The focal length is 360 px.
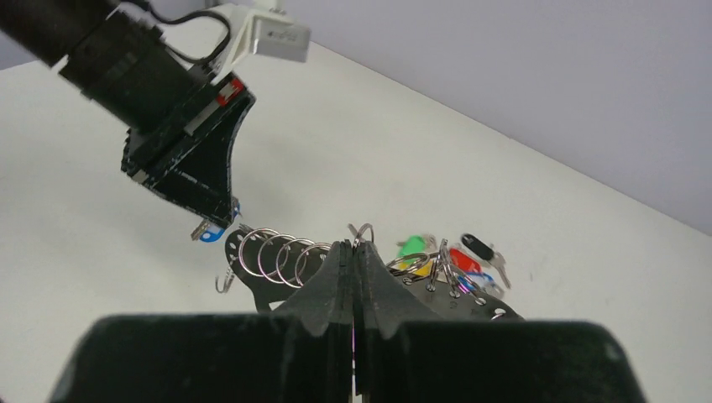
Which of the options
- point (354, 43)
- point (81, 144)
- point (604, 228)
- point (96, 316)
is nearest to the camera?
point (96, 316)

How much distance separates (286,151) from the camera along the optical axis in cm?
54.2

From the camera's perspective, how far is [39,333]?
327 millimetres

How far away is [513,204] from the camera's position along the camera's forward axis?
0.55 m

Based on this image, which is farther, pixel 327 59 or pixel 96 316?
pixel 327 59

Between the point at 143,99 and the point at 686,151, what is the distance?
2.281ft

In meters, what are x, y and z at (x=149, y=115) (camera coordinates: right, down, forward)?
(-0.136, -0.059, 0.237)

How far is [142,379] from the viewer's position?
31mm

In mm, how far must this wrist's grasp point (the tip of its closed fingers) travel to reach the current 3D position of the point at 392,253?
307

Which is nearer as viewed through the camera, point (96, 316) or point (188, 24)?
point (96, 316)

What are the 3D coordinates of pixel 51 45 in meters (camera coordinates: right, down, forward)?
(-0.171, -0.089, 0.201)

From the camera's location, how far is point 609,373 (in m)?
0.03

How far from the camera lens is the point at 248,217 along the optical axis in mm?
451

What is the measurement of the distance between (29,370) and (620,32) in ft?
2.53

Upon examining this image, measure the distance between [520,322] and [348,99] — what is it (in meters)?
0.66

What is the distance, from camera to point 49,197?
42.1 cm

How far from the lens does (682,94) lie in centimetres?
49.7

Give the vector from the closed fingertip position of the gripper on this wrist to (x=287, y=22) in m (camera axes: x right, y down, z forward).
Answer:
(-0.046, -0.143, 0.099)

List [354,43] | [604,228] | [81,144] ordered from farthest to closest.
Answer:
[354,43]
[604,228]
[81,144]

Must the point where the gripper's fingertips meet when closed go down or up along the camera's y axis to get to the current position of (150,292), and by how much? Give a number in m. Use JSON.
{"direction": "down", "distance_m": 0.072}

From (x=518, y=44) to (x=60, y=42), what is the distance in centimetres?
58.4

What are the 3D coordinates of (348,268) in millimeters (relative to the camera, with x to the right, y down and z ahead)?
(-3, 19, 109)

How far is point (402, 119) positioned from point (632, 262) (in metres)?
0.41

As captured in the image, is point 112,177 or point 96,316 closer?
point 96,316

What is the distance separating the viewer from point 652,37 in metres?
0.48

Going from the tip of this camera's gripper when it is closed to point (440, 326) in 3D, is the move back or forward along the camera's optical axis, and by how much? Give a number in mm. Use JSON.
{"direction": "back", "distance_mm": 116}

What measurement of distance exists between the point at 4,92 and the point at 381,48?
1.983 feet
